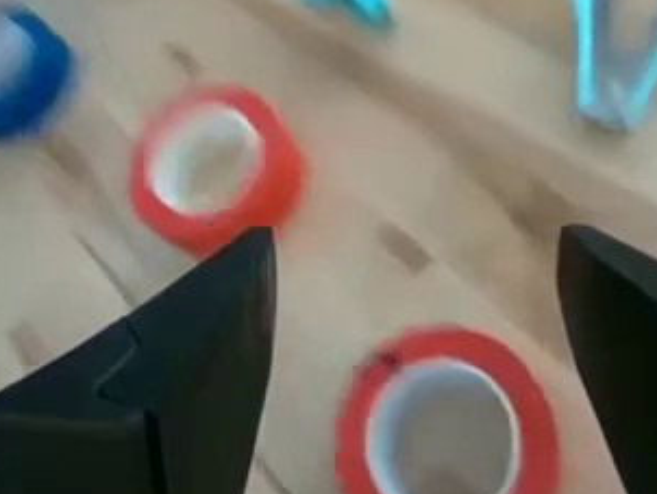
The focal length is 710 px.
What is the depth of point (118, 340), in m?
0.070
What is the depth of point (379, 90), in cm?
28.0
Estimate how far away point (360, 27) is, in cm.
29.9
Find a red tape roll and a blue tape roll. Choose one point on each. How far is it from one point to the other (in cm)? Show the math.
Red tape roll: at (440, 357), depth ≈ 22.1 cm
Blue tape roll: at (5, 62), depth ≈ 32.2 cm
Gap across the image ≈ 21.4 cm
Depth gap = 32.2 - 22.1 = 10.1 cm
Total distance = √(gap across the image² + depth gap²) = √(21.4² + 10.1²) = 23.7 cm
